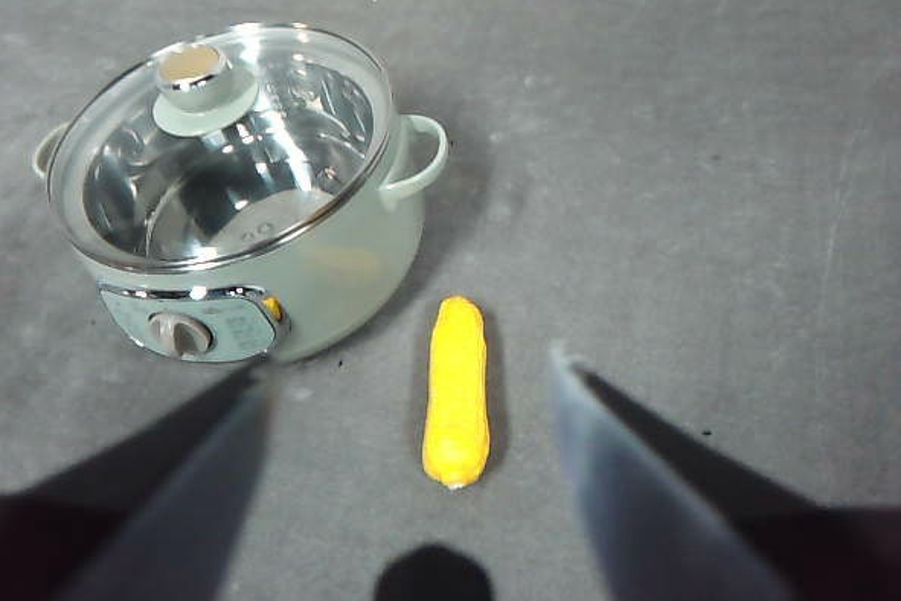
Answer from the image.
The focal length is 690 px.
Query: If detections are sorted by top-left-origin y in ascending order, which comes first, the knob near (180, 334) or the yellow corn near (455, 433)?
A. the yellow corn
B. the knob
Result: B
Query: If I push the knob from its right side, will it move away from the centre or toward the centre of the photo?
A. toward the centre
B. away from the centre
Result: B
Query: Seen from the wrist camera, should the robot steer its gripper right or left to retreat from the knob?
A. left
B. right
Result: B
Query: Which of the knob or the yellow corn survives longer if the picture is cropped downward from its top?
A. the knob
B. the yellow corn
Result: B
